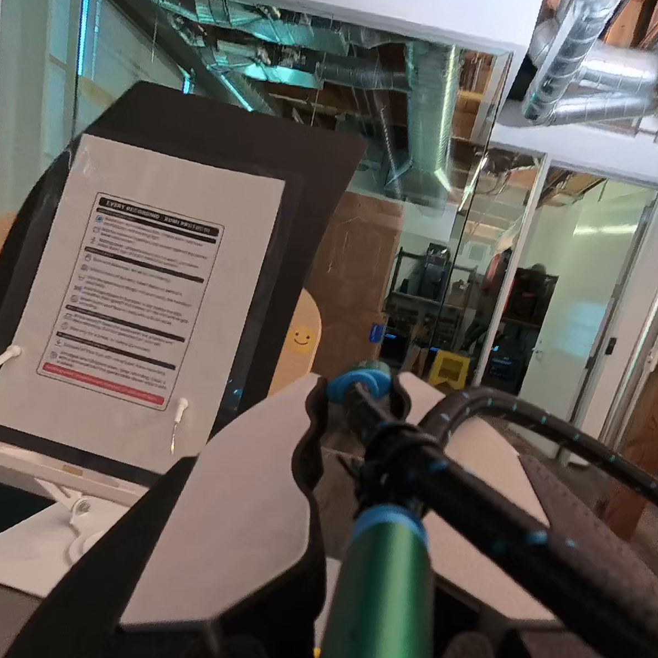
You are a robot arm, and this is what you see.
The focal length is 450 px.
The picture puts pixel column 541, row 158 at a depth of 3.77 metres.
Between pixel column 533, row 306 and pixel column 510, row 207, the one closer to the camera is pixel column 510, row 207.
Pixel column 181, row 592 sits 0.06 metres from the camera.
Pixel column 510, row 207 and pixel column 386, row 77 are 1.54 metres apart.
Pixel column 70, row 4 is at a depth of 4.01 metres.
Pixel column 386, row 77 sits 4.23 metres from the camera.
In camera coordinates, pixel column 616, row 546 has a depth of 0.07 metres.
